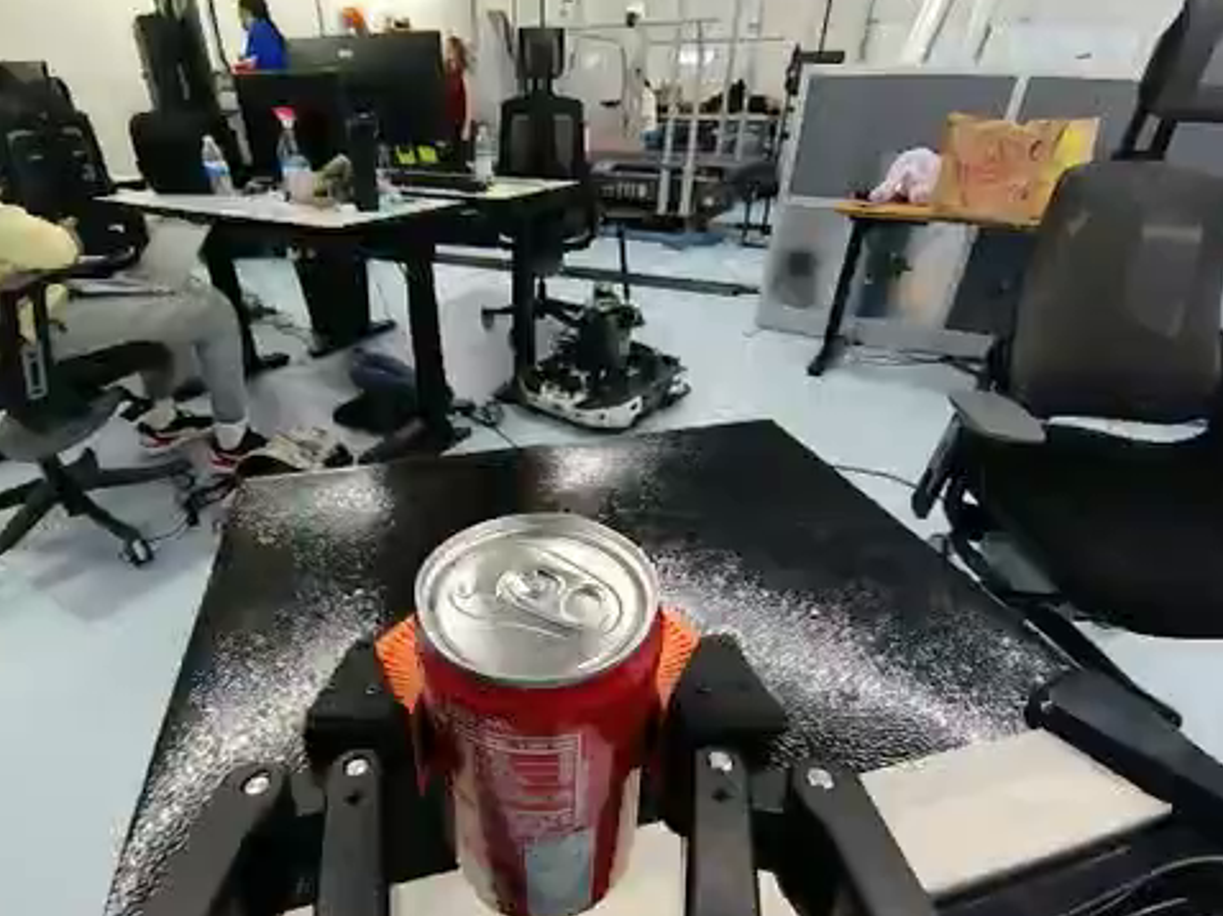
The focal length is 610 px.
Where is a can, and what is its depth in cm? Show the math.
Pixel: (536, 605)
Edge pixels: (431, 725), (655, 707)
Span in the image = √((655 − 431)² + (725 − 707)²) = 225 px
True span ≈ 4.9 cm
Depth = focal length × true span / span in the image = 610 × 4.9 / 225 = 13.3 cm
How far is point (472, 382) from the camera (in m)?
2.779
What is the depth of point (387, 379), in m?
2.783
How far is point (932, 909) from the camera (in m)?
0.097
